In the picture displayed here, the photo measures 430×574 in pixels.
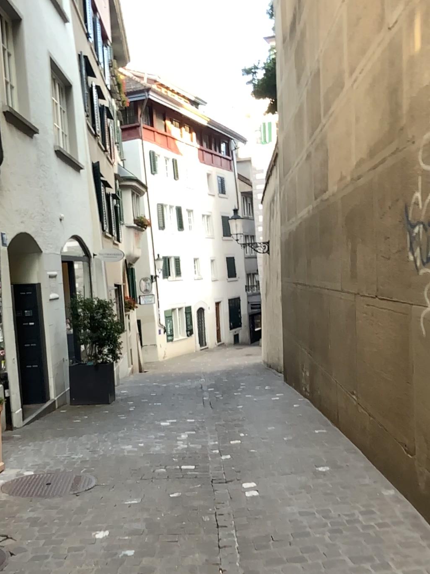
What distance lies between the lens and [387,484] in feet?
14.5

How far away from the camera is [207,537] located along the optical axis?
11.9ft

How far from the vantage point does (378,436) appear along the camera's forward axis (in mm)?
4769

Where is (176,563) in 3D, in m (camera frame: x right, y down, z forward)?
(-0.19, 1.37, 3.29)

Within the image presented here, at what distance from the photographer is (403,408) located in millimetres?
4081

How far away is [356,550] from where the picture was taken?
10.9 feet

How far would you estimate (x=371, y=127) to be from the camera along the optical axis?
4746 millimetres

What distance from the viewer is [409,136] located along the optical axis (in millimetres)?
3771

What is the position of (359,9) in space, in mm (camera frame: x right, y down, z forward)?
(1046, -2007, 5048)

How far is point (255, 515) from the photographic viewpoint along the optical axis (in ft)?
13.0

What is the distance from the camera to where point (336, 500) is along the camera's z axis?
4149mm

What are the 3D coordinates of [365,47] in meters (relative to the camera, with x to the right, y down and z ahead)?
(1.05, -1.67, 4.85)
